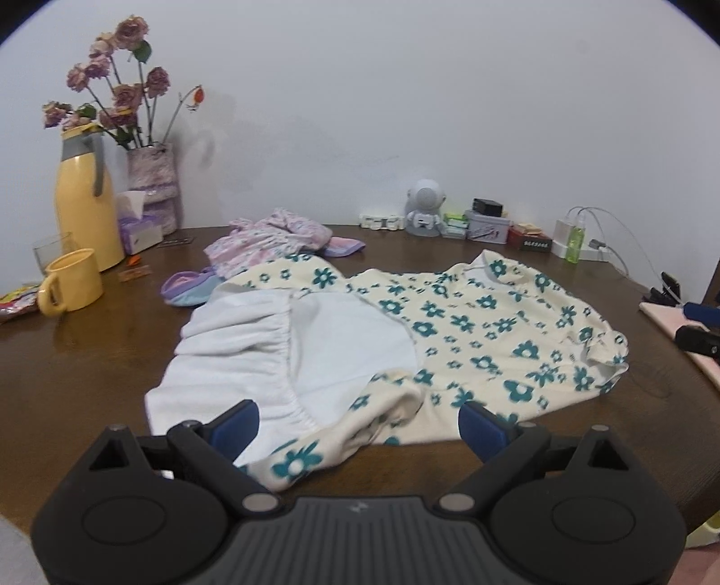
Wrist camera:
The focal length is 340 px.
what is the distance from camera to the spot at column 312, row 102 minus the distance to the brown table seen at column 90, row 360
=> 35.5 centimeters
what is the distance from camera to the spot at column 333, row 144 minus the distance to the yellow mug seen at column 72, row 281
=> 32.8 centimeters
what is the distance from camera to the spot at column 247, row 63 minus the distance to the floral garment seen at column 473, row 324
=> 20.3 centimeters
what is the distance from camera to the spot at column 511, row 196 minus the distance to the spot at column 74, row 275
=> 36.8 centimeters
Estimate the camera's range to the spot at column 488, row 334.
=> 37.1 centimeters
camera to the spot at column 296, row 204 distance pls
=> 78.2 centimeters
distance the floral garment seen at column 473, row 324 and the spot at column 312, row 102
=> 63.7 centimeters
how far away is the brown table seen at column 90, row 360 from the yellow mug seen at column 72, row 281
=> 19.4 centimeters
